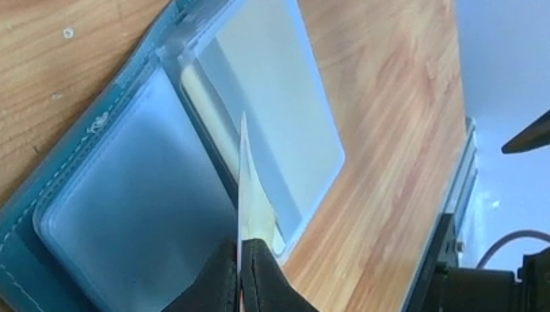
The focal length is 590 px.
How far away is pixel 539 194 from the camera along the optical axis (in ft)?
2.453

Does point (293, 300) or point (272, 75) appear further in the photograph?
point (272, 75)

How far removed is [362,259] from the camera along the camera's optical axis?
0.344 metres

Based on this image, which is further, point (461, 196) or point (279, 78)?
point (461, 196)

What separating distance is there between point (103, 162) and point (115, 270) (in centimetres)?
2.7

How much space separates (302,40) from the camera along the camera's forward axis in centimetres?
21.5

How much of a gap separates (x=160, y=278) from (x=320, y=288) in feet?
0.470

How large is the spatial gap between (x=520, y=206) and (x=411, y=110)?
39.0cm

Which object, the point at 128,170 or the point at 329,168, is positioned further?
the point at 329,168

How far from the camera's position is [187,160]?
0.169m

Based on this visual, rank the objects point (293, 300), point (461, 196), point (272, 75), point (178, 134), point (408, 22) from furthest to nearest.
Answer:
point (461, 196), point (408, 22), point (272, 75), point (178, 134), point (293, 300)

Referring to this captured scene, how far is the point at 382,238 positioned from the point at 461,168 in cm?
29.8

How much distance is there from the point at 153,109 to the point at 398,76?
294mm

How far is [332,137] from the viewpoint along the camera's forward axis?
0.241m

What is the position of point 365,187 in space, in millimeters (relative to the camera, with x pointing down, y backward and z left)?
(19, -349, -53)

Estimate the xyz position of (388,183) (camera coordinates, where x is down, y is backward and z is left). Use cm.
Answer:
(1.9, -39.3, -7.5)

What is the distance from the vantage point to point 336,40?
312 mm

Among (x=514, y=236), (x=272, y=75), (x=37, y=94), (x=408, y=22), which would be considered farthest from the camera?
(x=514, y=236)

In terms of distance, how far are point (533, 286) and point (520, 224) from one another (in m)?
0.363

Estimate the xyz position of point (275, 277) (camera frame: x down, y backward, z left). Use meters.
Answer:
(0.024, -0.113, 0.000)

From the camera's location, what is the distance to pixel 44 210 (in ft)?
0.404

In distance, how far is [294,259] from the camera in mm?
259

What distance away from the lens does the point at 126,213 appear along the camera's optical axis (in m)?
0.145
